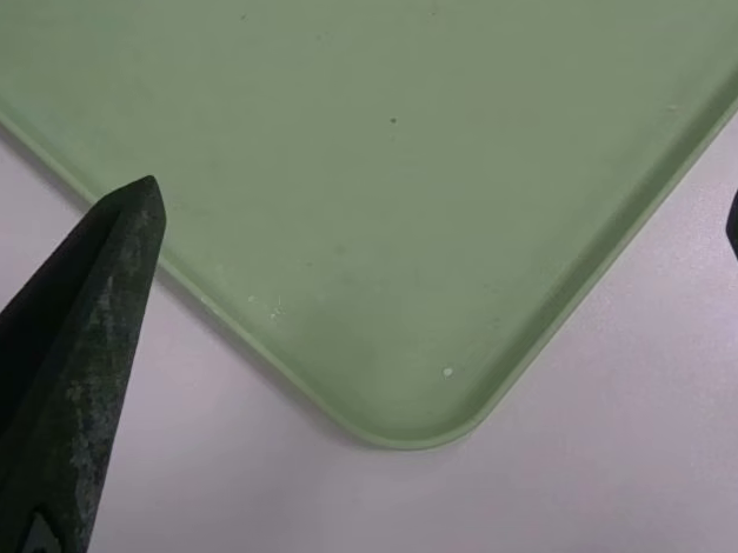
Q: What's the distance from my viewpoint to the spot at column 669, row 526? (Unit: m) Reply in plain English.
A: The spot at column 669, row 526 is at a depth of 0.25 m.
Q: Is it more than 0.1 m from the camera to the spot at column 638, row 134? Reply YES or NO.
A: YES
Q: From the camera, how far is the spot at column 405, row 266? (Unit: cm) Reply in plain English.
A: In this image, the depth of the spot at column 405, row 266 is roughly 26 cm.
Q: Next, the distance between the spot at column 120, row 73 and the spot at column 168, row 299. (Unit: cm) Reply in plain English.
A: As the crow flies, the spot at column 120, row 73 to the spot at column 168, row 299 is 8 cm.
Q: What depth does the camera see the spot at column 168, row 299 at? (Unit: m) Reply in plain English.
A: Along the camera's viewing axis, the spot at column 168, row 299 is 0.26 m out.
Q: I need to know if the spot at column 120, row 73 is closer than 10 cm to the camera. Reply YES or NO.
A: NO
